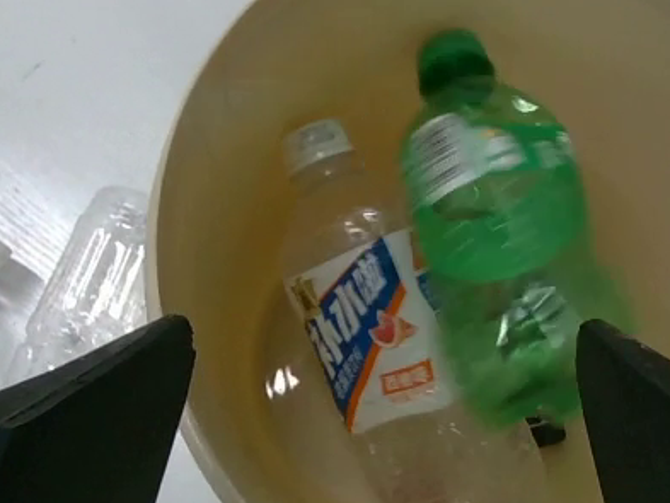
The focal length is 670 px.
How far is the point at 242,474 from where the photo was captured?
204 millimetres

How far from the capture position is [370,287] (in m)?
0.258

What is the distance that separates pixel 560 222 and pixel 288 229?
11.3cm

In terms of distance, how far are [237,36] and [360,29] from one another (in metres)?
0.063

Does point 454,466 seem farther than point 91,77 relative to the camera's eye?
No

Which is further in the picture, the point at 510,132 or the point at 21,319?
the point at 21,319

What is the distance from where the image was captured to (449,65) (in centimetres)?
26.5

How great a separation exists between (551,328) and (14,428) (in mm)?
177

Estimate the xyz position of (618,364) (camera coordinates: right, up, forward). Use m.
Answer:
(0.050, -0.020, 0.115)

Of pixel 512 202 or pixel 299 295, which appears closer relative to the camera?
pixel 512 202

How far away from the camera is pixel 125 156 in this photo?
1.464ft

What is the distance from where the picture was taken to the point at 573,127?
295mm

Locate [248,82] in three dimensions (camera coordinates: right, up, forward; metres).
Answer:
(-0.029, 0.056, 0.227)

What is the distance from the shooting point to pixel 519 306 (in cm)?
22.7

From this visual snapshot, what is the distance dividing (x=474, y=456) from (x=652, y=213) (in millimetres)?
137

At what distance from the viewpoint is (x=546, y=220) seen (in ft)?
0.744

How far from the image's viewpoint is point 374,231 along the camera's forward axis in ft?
0.855

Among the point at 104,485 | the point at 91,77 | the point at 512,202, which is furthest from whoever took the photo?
the point at 91,77

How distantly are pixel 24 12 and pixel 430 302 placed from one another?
14.67 inches

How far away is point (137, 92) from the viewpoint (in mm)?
461

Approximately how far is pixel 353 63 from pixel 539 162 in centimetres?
8.5

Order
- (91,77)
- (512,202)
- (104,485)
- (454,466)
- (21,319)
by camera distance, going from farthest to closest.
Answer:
(91,77) → (21,319) → (454,466) → (512,202) → (104,485)

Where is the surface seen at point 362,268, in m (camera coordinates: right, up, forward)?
(0.011, -0.007, 0.259)
